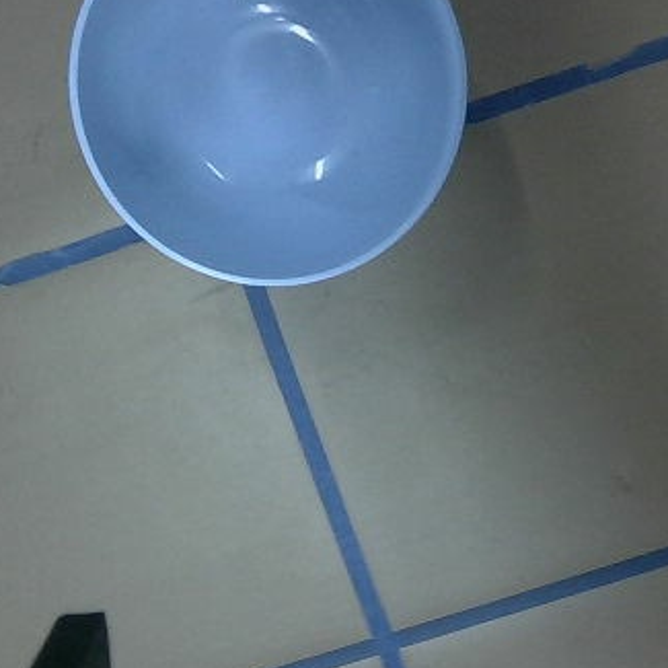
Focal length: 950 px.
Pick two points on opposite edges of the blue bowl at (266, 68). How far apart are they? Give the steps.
True size ≈ 15.0 cm
Opposite edges: (70, 82), (465, 82)
Size in the image = 465 - 70 = 395 px
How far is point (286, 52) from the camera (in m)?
0.42
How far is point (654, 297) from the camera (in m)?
0.45
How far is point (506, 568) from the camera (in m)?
0.48
